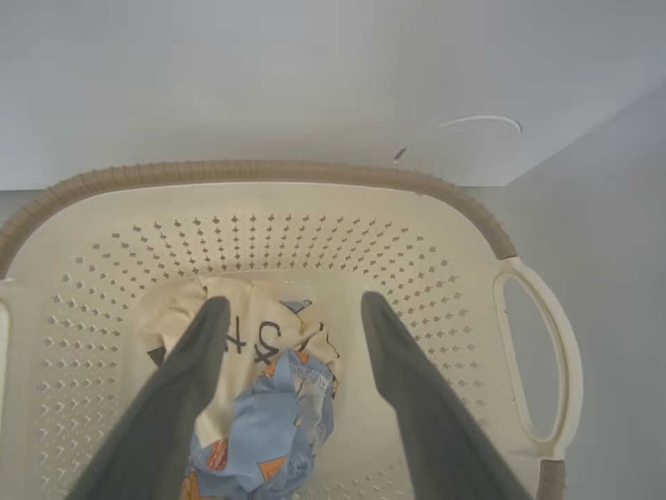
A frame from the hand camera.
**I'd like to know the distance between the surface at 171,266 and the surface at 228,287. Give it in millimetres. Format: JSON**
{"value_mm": 50}

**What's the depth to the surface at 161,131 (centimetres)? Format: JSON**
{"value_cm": 22.7}

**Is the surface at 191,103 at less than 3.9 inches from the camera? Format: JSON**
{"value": false}

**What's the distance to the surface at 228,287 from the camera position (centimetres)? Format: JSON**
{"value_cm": 26.2}

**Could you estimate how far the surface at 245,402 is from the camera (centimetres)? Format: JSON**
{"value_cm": 19.0}

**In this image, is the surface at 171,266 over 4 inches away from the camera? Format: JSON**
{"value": true}

